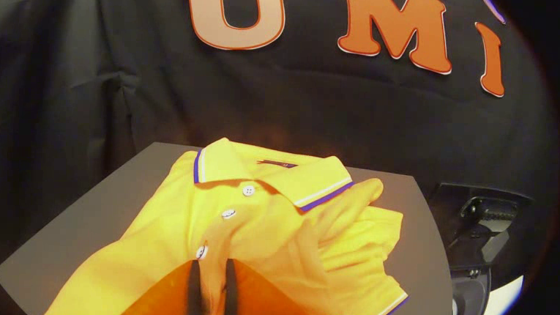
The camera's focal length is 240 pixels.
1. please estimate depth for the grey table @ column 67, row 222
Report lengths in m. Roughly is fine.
0.20 meters
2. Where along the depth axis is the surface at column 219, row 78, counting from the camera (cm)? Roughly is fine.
67 centimeters
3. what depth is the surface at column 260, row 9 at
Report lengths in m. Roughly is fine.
0.54 meters
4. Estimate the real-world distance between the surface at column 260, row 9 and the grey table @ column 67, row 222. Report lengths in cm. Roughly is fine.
71 centimeters
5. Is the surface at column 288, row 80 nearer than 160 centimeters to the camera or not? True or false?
true
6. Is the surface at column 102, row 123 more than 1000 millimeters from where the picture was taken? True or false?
false
